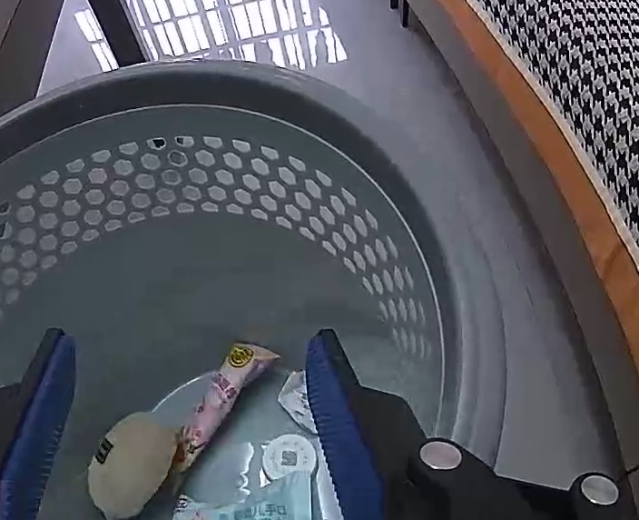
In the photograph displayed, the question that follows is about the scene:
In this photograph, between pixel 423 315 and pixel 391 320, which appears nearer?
pixel 423 315

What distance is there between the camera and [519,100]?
69.0 cm

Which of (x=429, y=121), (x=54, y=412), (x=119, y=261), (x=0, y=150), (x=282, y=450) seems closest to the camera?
(x=54, y=412)

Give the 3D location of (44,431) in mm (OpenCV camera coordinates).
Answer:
(-45, 30, 83)

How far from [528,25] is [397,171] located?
0.58m

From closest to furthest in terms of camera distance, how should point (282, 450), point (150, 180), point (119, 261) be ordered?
point (150, 180) → point (119, 261) → point (282, 450)

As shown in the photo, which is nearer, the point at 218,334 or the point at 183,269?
the point at 183,269

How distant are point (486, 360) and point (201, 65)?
15.8 centimetres

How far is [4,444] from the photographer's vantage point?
7.1cm

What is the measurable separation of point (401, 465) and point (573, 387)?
0.83 metres

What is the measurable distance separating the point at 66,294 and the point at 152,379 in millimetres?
106

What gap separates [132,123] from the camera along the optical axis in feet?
0.78

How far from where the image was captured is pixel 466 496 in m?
0.07

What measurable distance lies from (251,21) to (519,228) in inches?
36.26

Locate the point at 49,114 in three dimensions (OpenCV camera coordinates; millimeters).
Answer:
(-119, -65, 222)

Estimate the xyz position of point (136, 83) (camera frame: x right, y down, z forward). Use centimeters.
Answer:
(-7.7, -7.6, 22.1)

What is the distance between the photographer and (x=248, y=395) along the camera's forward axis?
0.39 metres

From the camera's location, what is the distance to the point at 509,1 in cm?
65.4

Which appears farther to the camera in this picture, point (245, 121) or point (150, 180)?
point (150, 180)

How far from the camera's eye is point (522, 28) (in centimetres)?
63.9

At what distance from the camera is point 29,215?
25.0 cm

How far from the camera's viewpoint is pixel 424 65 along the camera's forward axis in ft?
4.10

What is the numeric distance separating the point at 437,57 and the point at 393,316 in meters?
1.17
